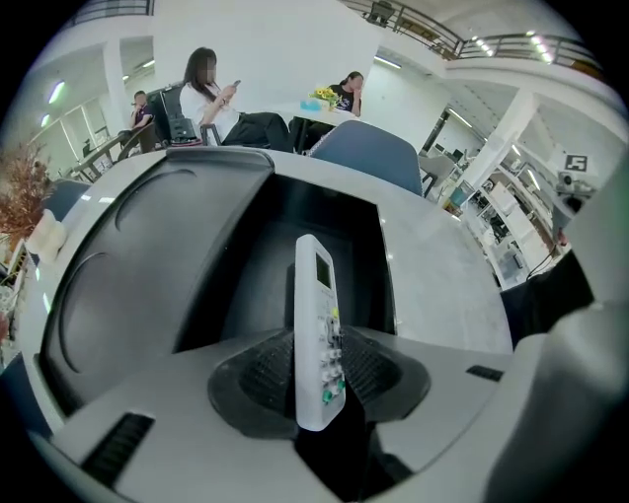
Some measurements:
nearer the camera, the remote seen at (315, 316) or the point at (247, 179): The remote seen at (315, 316)
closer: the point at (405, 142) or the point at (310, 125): The point at (405, 142)
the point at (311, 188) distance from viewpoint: 148 millimeters
